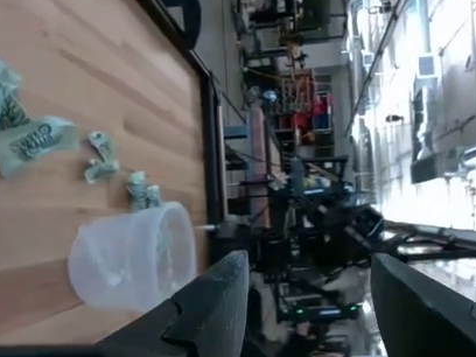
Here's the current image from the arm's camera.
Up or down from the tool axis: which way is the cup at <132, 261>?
down
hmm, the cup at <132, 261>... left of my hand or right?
left
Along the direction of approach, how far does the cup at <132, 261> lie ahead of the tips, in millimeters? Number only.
174
